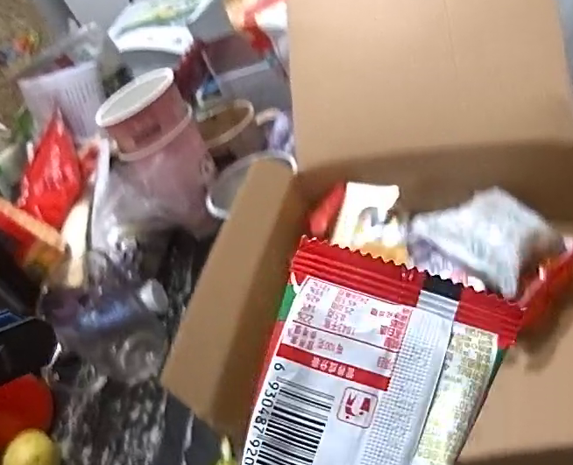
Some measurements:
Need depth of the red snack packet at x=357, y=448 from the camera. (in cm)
I'd say 10.9 centimetres.
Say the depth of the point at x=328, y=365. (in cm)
Approximately 11.8 centimetres.
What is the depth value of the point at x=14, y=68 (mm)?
Depth: 697 millimetres.
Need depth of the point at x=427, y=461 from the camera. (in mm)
Roughly 105 millimetres from the viewpoint.
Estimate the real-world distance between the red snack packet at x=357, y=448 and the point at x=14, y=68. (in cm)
The distance is about 77.8 centimetres.
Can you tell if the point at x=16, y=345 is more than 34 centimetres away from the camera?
no
